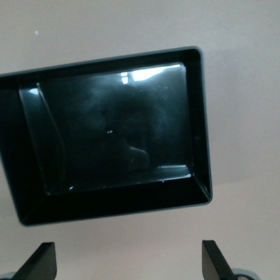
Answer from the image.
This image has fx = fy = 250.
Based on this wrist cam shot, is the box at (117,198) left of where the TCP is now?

yes

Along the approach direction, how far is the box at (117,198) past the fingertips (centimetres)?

29.7cm

